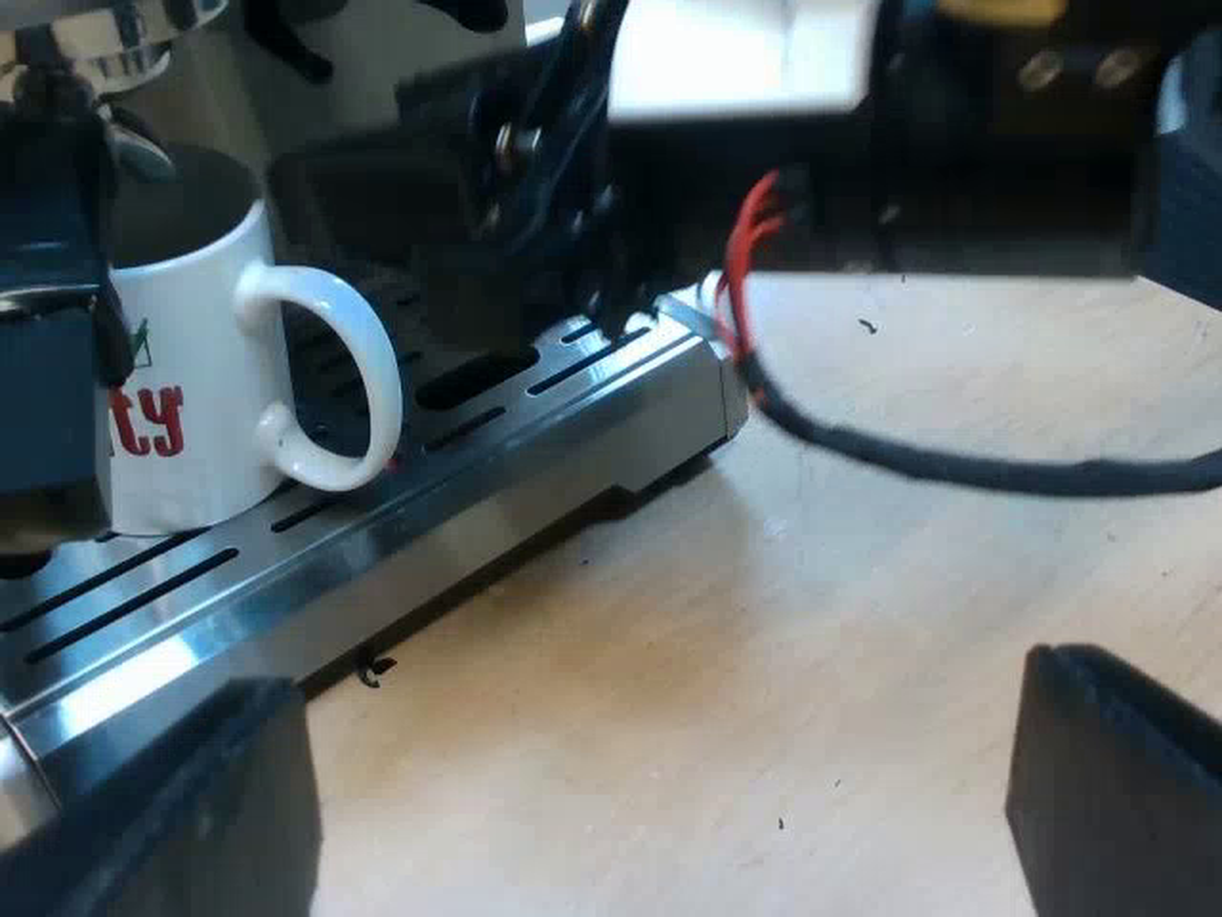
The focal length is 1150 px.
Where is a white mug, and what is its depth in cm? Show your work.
Pixel: (205, 434)
Endpoints: (256, 182), (256, 503)
Apparent size = 503 - 182 = 321 px
Actual size ≈ 9.8 cm
Distance from the camera = focal length · actual size / apparent size = 1150 · 9.8 / 321 = 35.1 cm
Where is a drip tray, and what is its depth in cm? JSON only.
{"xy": [516, 438], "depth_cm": 40.7}
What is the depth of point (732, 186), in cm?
22.8
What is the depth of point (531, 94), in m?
0.249
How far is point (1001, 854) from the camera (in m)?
0.362
